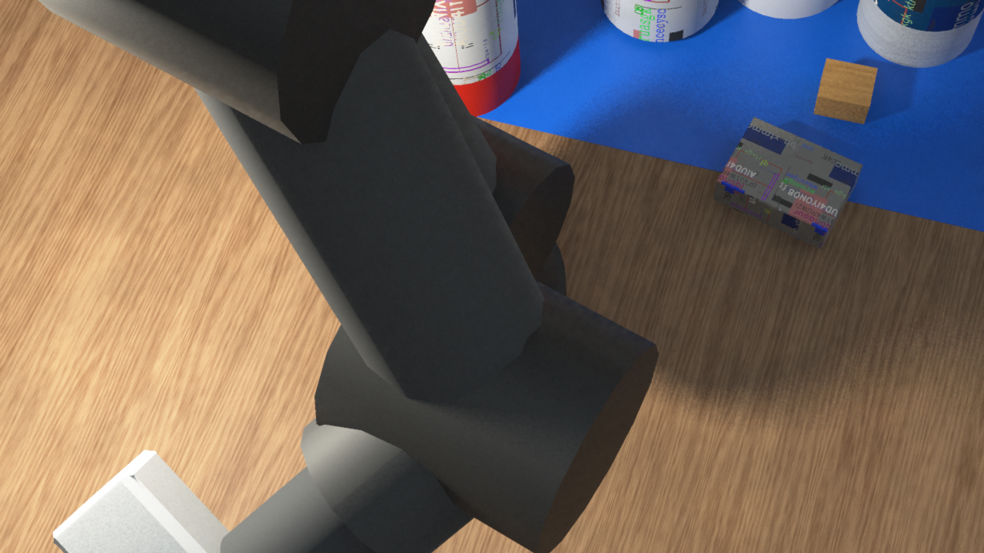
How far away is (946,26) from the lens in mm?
881

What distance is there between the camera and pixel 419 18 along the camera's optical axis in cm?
48.3

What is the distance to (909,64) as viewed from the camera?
0.92 meters

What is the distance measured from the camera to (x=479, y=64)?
0.87m

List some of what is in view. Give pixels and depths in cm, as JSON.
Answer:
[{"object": "block", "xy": [846, 91], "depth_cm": 89.3}]

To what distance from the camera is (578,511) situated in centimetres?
58.9

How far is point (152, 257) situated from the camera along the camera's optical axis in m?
0.90

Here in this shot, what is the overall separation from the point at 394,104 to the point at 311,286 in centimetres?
42.4

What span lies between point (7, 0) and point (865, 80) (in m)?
0.58

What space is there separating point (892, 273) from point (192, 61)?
546 millimetres

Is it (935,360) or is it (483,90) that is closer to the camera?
(935,360)

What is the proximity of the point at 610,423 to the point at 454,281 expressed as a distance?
9.4 centimetres

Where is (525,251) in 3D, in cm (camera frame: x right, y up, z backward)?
(1.7, 1.3, -73.8)

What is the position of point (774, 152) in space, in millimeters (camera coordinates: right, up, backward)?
(173, 76, -873)

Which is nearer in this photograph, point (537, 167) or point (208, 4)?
point (208, 4)

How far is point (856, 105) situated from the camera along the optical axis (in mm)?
890

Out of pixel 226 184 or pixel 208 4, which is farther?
pixel 226 184

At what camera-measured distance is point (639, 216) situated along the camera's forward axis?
88.8 cm
